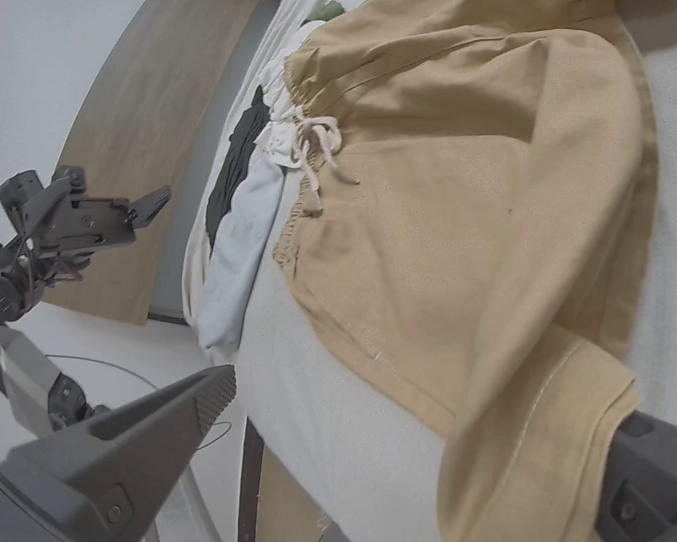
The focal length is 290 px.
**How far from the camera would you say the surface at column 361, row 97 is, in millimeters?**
approximately 213 mm

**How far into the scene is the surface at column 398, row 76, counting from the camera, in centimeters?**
approximately 17.5 cm

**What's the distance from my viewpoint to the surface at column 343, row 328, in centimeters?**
approximately 21.2 cm

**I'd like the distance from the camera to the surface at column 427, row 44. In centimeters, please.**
approximately 14.8 cm

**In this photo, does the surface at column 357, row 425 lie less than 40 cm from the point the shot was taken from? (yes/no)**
yes

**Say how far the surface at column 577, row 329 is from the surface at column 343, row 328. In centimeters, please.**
approximately 14.9 cm

